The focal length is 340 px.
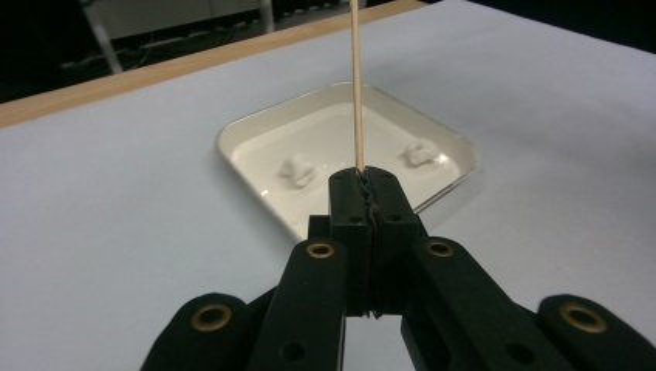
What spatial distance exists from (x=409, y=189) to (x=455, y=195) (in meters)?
0.032

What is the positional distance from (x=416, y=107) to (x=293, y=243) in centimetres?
18.5

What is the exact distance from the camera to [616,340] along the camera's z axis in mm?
52

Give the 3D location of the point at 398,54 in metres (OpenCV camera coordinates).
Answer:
(0.082, -0.154, 0.392)

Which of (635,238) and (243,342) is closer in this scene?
(243,342)

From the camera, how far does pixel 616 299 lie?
7.01 inches

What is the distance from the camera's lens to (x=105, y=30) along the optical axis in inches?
53.80

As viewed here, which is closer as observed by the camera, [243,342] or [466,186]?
[243,342]

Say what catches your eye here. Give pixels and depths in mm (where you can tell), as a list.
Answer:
- white square tray [271,113]: 278 mm
- thin wooden skewer [356,76]

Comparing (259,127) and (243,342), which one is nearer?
(243,342)

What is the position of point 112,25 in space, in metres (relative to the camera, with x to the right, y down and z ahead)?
(-0.888, -0.660, 1.368)

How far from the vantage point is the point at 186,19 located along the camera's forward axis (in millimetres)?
1511

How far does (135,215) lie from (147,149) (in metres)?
0.073

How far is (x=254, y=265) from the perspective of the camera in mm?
194

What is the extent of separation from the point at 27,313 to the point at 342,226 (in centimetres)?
19.6

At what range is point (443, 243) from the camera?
73 millimetres

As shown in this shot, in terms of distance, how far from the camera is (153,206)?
226mm

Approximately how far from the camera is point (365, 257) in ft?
0.256
